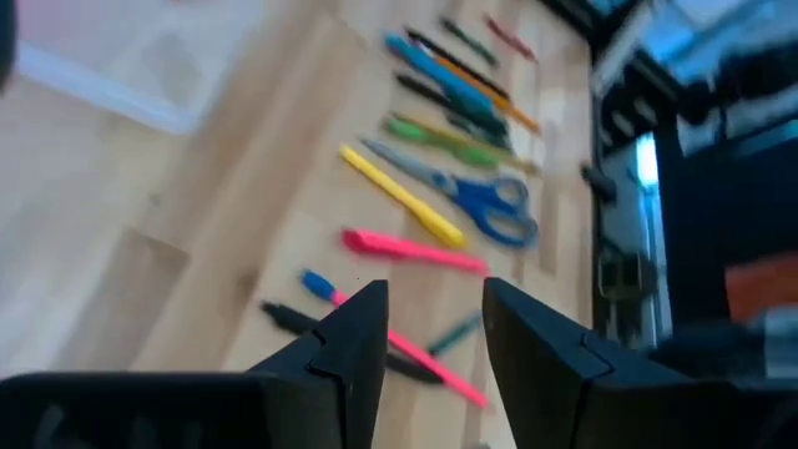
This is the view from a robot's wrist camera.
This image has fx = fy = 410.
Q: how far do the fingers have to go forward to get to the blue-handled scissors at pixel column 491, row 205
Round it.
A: 11 in ahead.
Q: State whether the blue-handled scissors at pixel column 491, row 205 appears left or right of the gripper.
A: The blue-handled scissors at pixel column 491, row 205? right.
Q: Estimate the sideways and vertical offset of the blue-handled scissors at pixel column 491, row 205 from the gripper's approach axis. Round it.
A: The gripper should go 3 in to the right and 2 in down.
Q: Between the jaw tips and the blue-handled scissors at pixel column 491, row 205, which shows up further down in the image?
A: The jaw tips are further down in the image.
